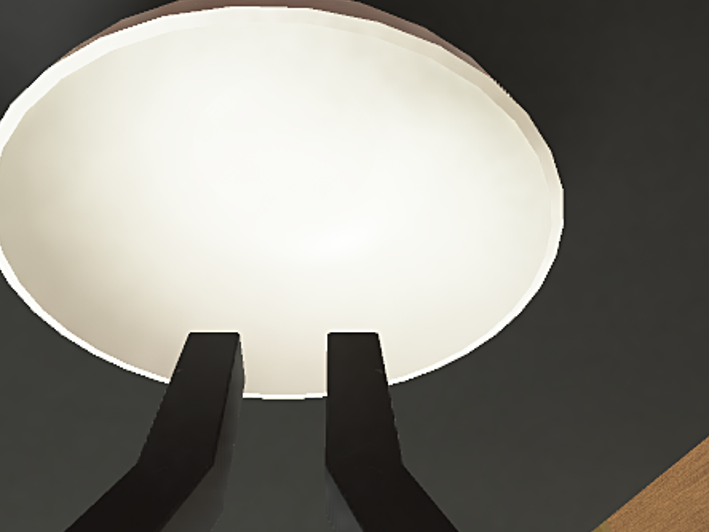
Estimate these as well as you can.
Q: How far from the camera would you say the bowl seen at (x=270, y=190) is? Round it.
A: It's roughly 21 centimeters from the lens.
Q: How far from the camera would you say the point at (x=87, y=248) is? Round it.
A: It's roughly 19 centimeters from the lens.
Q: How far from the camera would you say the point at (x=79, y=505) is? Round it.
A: It's roughly 46 centimeters from the lens.
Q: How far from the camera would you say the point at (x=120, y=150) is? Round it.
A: It's roughly 18 centimeters from the lens.
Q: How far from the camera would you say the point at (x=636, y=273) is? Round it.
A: It's roughly 27 centimeters from the lens.
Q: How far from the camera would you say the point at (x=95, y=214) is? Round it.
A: It's roughly 18 centimeters from the lens.
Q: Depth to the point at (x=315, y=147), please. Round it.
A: The depth is 19 centimeters.
